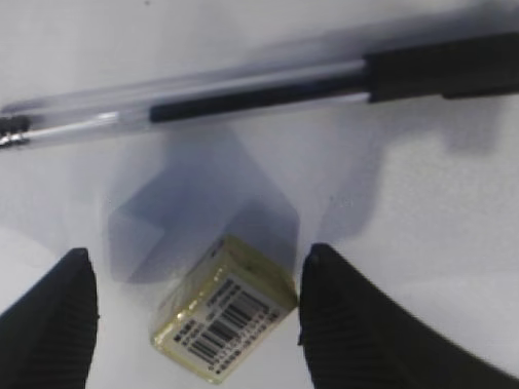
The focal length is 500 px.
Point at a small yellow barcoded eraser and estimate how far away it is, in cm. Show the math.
Location: (225, 322)
Edge pixels: (171, 360), (271, 259)
Size in the image = sqrt((271 - 171)**2 + (360 - 259)**2) = 142 px
True size ~ 3.5 cm
Distance from the camera = focal length * true size / size in the image = 500 * 3.5 / 142 = 12.3 cm
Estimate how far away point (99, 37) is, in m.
0.108
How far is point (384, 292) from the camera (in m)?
0.128
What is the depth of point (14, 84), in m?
0.113
